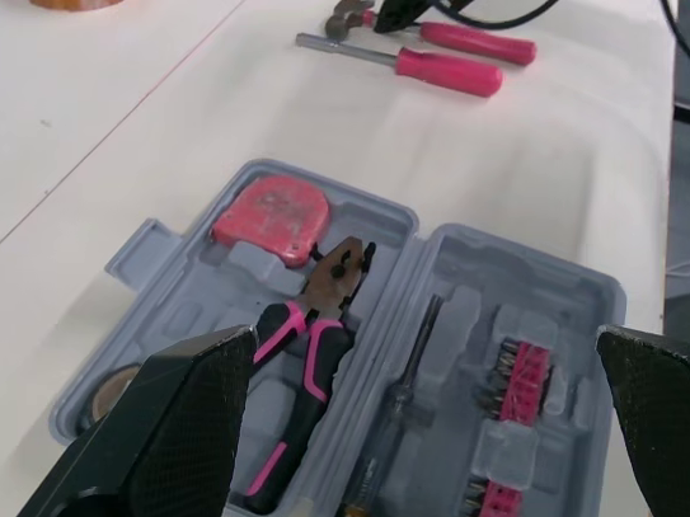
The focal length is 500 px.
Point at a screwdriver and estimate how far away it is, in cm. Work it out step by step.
Position in the image: (442, 70)
Endpoints: (296, 36), (500, 83)
Span in pixels = √((500 − 296)² + (83 − 36)²) = 209 px
Physical span ≈ 17.5 cm
Depth = focal length × physical span / span in pixels = 500 × 17.5 / 209 = 41.9 cm
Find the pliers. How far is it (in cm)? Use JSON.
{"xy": [333, 285], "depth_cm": 27.6}
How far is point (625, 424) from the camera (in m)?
0.093
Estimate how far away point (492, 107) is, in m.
0.401
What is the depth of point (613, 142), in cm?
39.5
